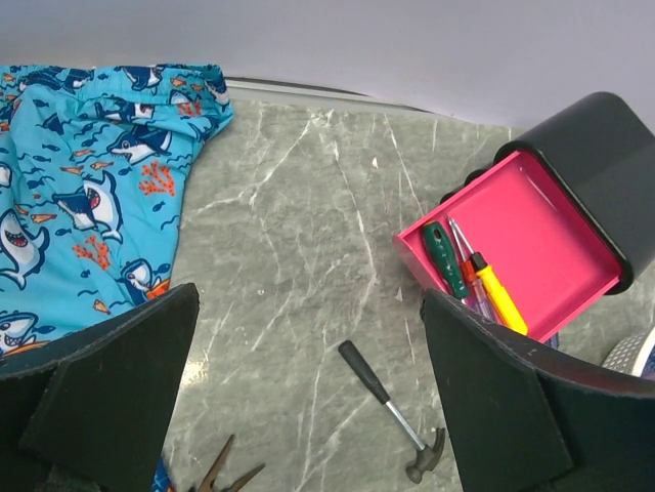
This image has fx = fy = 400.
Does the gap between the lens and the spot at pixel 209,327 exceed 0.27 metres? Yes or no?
yes
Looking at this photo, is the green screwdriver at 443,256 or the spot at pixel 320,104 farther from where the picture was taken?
spot at pixel 320,104
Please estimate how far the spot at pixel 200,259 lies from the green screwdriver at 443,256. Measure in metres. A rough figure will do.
0.27
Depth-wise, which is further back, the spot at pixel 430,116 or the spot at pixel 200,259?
spot at pixel 430,116
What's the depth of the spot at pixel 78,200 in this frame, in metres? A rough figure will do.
0.41
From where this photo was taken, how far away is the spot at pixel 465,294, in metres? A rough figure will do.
0.42
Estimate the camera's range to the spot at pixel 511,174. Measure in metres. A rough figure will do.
0.45
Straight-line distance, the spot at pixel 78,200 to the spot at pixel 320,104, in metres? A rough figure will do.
0.35
